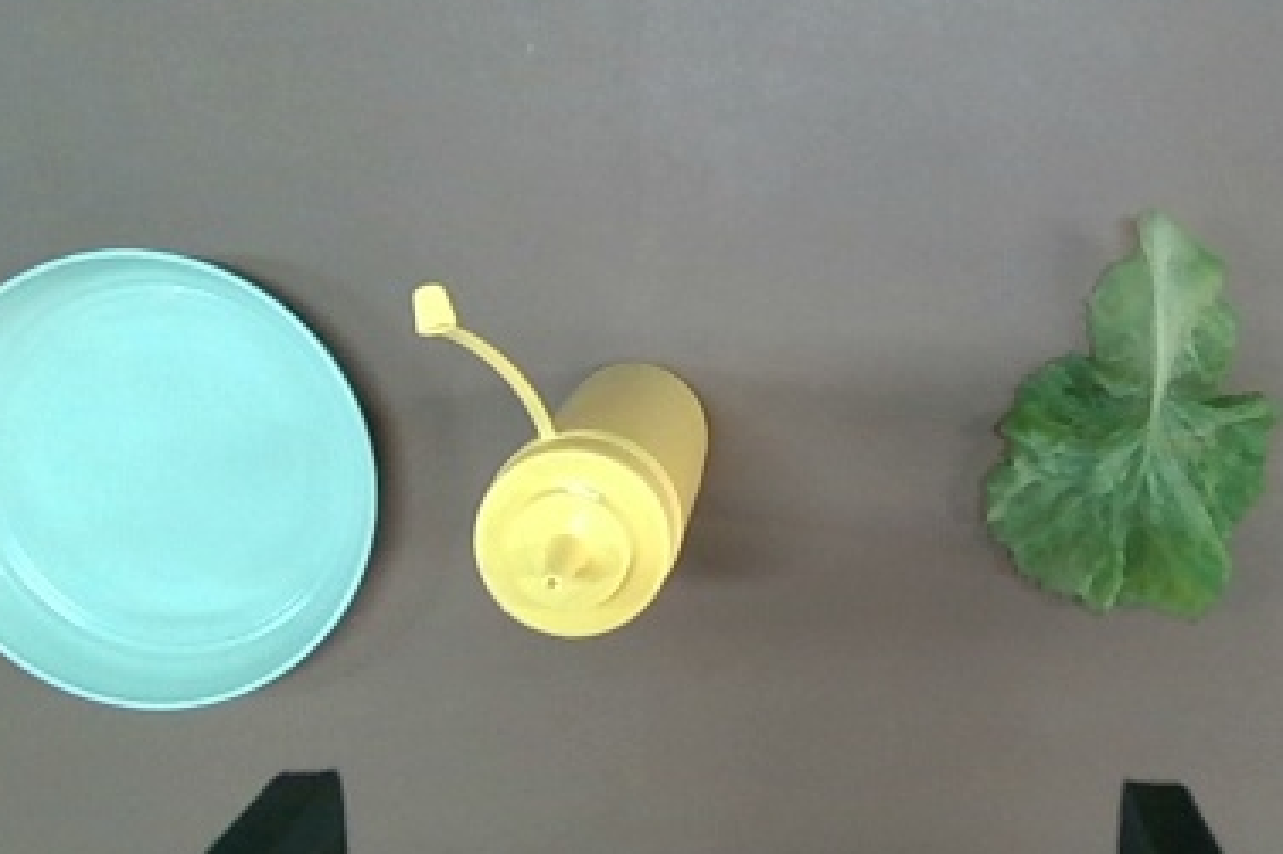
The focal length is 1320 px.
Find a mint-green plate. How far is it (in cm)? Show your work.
Location: (137, 440)
Edge pixels: (141, 253), (141, 705)
Size in the image = 705 − 253 = 452 px
Physical size ≈ 19.5 cm
Depth = focal length × physical size ÷ size in the image = 1320 × 19.5 ÷ 452 = 56.9 cm
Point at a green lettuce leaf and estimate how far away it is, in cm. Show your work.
Location: (1121, 484)
Edge pixels: (1078, 600), (1203, 251)
Size in the image = √((1203 − 1078)² + (600 − 251)²) = 371 px
Physical size ≈ 15.8 cm
Depth = focal length × physical size ÷ size in the image = 1320 × 15.8 ÷ 371 = 56.2 cm
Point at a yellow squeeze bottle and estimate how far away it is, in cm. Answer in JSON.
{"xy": [587, 515], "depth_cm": 39.7}
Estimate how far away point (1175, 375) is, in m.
0.55
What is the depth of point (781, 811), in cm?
59.2
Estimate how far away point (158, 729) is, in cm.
59.0
